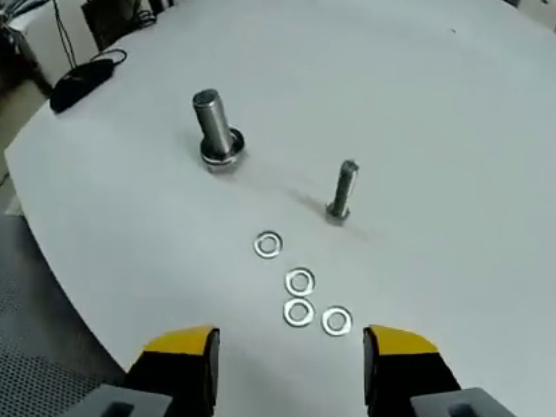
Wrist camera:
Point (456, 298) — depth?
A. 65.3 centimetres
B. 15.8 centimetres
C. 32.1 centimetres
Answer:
B
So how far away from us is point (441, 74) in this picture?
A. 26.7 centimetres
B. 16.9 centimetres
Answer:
A
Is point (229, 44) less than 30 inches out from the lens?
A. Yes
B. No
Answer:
A
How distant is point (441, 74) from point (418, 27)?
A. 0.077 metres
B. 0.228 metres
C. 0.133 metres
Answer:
C
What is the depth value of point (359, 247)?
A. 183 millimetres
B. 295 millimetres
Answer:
A
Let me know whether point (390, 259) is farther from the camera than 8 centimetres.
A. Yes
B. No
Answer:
A
